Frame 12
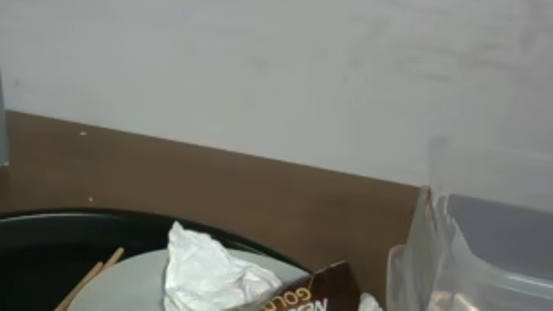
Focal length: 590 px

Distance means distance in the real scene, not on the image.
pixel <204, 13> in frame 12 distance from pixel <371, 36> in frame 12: 160 mm.
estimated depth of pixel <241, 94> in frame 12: 613 mm.
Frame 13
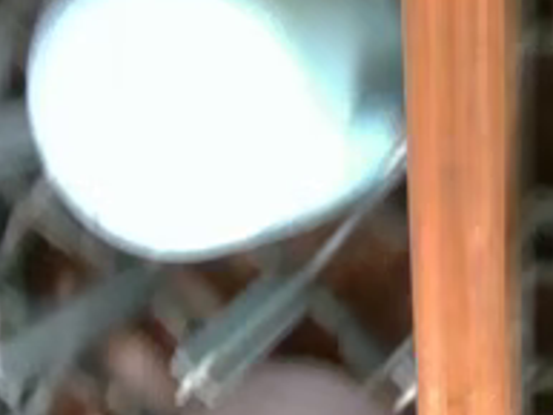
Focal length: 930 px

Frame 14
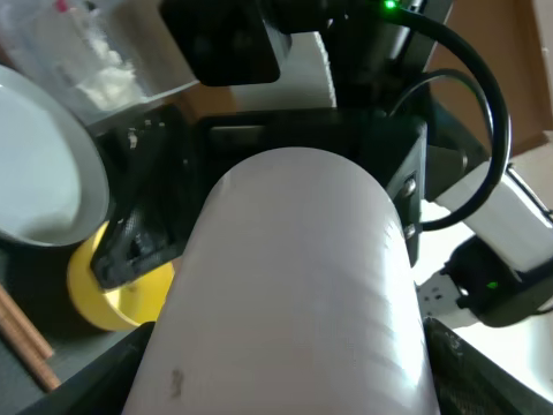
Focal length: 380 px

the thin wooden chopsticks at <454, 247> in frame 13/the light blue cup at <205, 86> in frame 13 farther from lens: The light blue cup.
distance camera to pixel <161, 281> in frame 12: 380 mm.
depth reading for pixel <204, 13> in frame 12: 586 mm.
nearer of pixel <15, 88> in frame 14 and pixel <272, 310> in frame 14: Pixel <272, 310> in frame 14.
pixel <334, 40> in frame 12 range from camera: 587 mm.
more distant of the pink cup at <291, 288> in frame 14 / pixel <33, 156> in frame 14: Pixel <33, 156> in frame 14.
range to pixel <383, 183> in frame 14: 135 mm.
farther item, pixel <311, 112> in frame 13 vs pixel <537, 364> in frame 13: Pixel <537, 364> in frame 13.
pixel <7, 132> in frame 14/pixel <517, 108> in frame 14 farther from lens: Pixel <517, 108> in frame 14.
